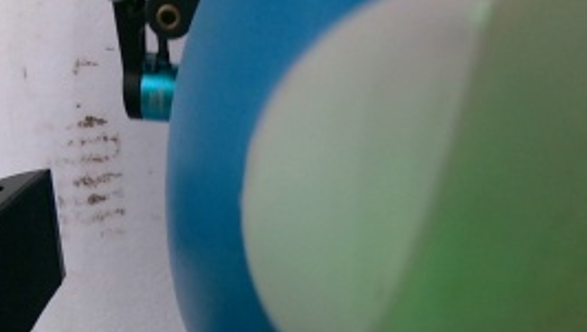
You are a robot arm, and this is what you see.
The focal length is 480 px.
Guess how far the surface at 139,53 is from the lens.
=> 116 millimetres
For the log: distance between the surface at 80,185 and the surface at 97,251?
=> 41 millimetres
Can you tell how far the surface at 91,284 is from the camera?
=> 273 millimetres
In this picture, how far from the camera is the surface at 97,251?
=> 272 millimetres
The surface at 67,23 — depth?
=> 264 millimetres
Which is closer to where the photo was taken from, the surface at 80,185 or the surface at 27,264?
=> the surface at 27,264
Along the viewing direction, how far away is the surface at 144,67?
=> 117 millimetres
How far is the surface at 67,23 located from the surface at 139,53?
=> 182 millimetres
